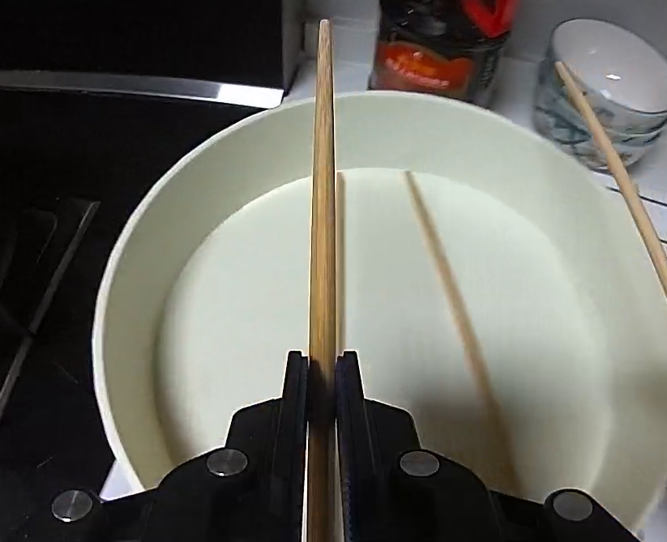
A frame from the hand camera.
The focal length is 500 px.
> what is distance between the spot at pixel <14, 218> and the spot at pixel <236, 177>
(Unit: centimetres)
About 14.8 centimetres, straight-line.
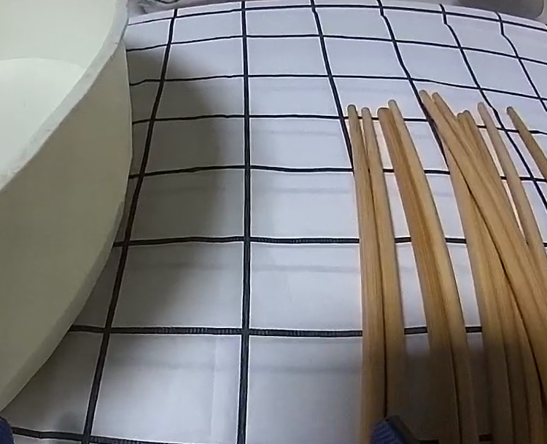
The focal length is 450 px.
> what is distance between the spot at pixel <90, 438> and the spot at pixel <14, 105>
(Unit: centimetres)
About 17.2 centimetres, straight-line.
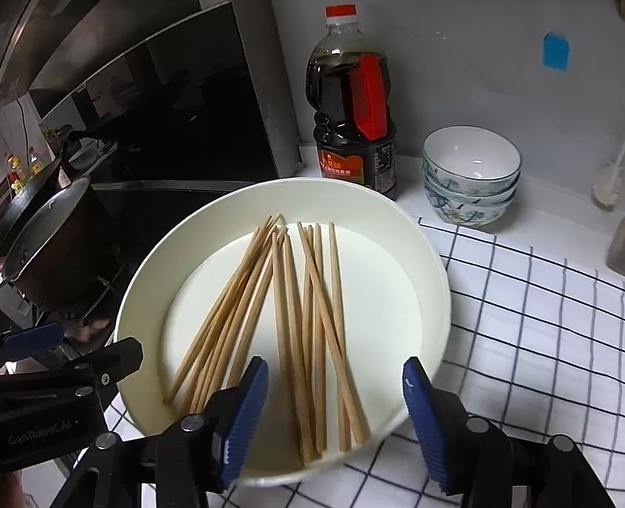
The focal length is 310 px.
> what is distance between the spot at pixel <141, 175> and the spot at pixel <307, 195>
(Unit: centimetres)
About 47.8 centimetres, straight-line.
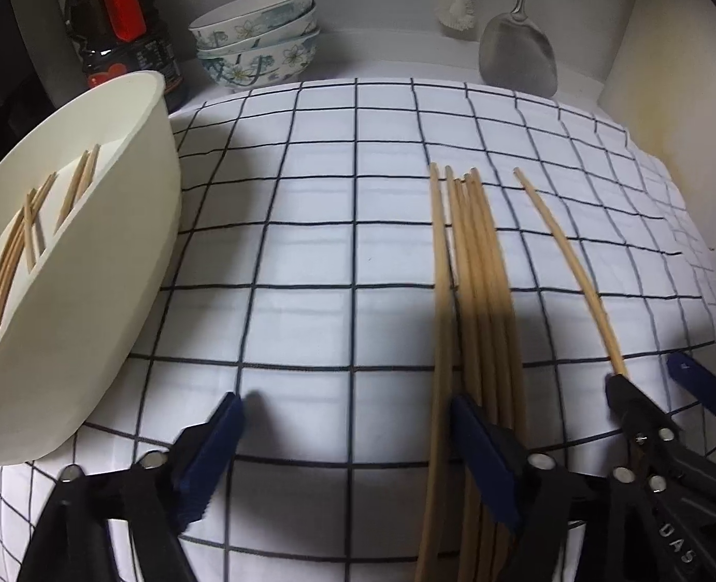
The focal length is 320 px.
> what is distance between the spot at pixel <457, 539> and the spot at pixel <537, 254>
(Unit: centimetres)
About 14.7 centimetres, straight-line.
